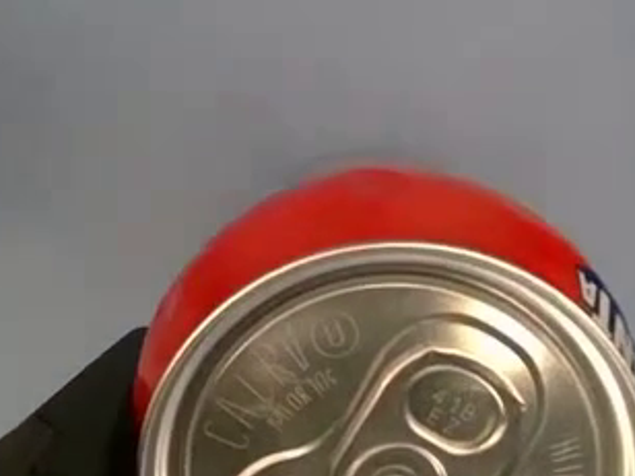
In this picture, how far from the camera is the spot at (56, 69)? 19.1 centimeters
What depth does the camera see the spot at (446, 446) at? 7.3 centimeters
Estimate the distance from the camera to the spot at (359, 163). 19.2 centimeters
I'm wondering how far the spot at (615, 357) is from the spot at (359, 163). 12.6 centimeters
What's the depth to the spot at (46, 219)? 19.4 centimeters
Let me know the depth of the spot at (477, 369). 7.3 centimeters
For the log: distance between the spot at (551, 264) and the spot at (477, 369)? 1.5 centimeters
